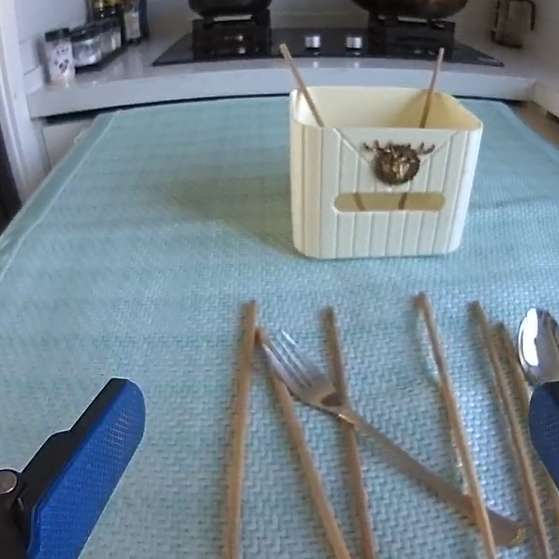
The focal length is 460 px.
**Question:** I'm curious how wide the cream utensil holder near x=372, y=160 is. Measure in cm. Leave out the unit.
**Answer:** 15.4

